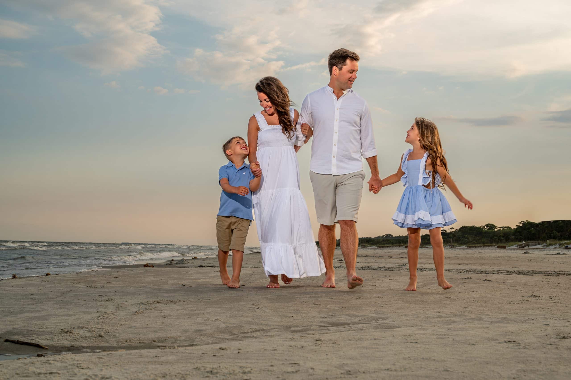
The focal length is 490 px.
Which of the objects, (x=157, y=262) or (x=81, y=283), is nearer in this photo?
(x=81, y=283)

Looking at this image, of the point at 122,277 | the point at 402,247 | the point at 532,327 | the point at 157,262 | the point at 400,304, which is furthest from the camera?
the point at 402,247

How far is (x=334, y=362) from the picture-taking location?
222cm

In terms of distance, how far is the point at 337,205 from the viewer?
5.44 metres

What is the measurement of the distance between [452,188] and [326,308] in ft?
8.56

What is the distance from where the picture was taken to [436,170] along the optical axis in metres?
5.69

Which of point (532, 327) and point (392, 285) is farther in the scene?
point (392, 285)

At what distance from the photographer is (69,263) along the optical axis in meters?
15.4

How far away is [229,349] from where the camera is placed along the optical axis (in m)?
2.54

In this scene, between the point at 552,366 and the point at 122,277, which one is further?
the point at 122,277

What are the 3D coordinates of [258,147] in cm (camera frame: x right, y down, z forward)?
(-32, -50, 569)

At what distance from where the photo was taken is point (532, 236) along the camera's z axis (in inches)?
1027

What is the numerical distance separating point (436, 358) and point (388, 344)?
1.12ft

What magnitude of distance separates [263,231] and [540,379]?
3.94 metres

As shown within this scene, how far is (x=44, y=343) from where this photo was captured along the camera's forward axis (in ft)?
9.45

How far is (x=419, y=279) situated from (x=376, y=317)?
3.26 m

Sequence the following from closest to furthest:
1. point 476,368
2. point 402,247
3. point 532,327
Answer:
point 476,368 < point 532,327 < point 402,247

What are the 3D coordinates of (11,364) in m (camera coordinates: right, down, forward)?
(-1.27, 0.80, 2.24)

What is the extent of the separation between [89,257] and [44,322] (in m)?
18.1

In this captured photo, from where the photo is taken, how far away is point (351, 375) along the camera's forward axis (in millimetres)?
2016

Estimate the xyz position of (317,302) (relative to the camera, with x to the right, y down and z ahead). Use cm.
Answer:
(28, 99, 430)

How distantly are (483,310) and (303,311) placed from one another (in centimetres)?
143

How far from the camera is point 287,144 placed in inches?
219
